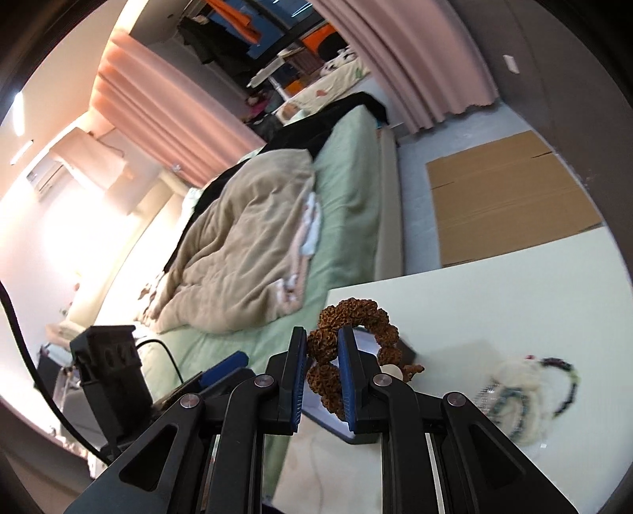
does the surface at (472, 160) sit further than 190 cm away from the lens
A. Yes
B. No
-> B.
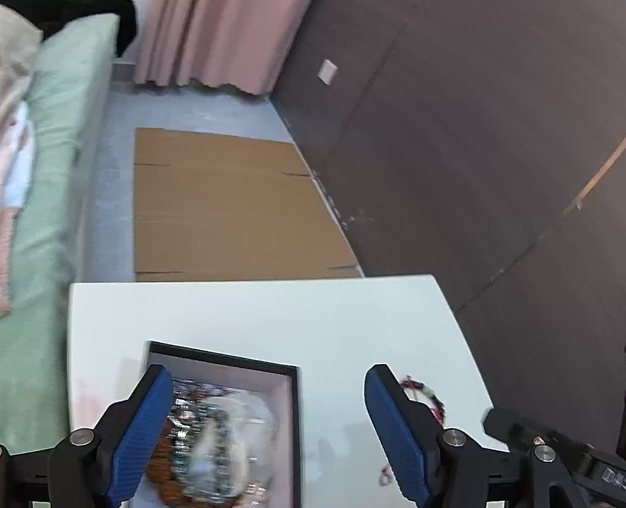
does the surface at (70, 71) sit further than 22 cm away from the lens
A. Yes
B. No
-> A.
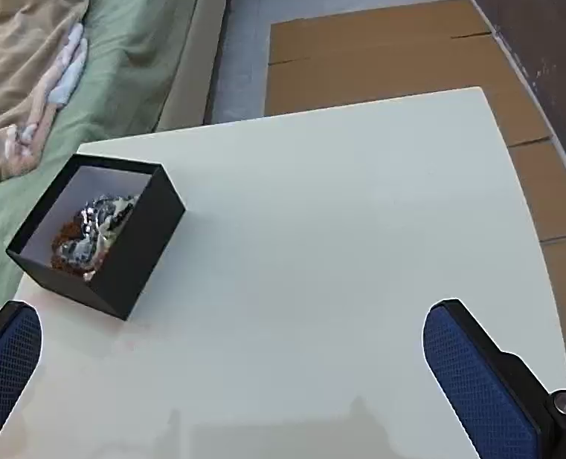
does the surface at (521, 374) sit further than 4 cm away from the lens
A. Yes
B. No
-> A.
